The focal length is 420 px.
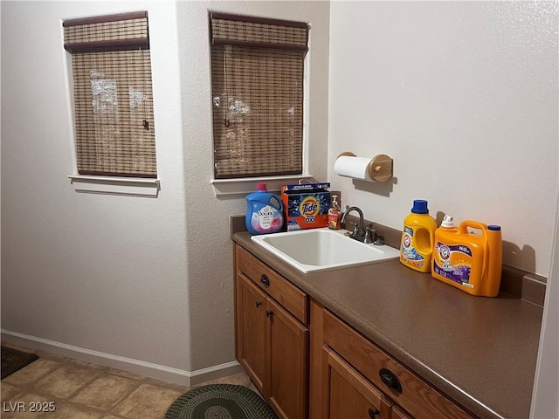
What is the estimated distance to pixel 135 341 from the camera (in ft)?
7.81

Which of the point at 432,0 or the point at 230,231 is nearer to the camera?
the point at 432,0

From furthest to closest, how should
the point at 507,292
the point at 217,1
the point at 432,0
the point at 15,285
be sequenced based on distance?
1. the point at 15,285
2. the point at 217,1
3. the point at 432,0
4. the point at 507,292

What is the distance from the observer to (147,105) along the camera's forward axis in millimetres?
2145

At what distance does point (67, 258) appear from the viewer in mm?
2443

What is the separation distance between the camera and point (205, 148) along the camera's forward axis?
212 centimetres

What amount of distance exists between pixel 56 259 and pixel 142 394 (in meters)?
0.94

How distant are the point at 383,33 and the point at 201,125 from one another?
3.12ft

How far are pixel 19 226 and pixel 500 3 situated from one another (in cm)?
268

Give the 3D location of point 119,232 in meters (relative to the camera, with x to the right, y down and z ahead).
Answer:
(-0.88, 0.13, 2.30)

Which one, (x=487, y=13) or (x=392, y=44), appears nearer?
(x=487, y=13)

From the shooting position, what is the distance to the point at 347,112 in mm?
2150

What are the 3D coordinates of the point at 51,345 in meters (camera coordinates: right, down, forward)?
(-1.41, 0.84, 2.59)

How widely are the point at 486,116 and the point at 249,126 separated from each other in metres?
1.19

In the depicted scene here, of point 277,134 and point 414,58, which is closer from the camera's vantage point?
point 414,58

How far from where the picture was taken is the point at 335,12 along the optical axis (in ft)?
7.19

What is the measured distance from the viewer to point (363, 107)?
6.59 ft

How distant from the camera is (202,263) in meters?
2.20

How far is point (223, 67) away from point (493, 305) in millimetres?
1620

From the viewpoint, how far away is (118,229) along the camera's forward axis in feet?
7.54

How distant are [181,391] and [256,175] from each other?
1.22 metres

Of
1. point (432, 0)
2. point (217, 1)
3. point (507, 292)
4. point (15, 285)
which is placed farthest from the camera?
point (15, 285)

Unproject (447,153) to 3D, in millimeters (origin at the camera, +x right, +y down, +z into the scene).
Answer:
(625, -209, 1559)
